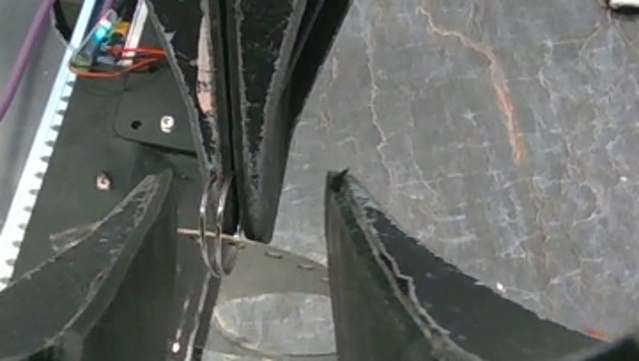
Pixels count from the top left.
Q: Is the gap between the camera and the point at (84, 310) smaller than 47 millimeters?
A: no
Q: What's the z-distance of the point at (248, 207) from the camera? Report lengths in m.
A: roughly 0.173 meters
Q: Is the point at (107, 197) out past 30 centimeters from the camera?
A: yes
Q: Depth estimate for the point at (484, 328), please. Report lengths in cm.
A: roughly 7.8 centimeters
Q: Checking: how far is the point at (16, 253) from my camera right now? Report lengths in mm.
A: roughly 444 millimeters
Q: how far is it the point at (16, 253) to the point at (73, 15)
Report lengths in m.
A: roughly 0.164 meters
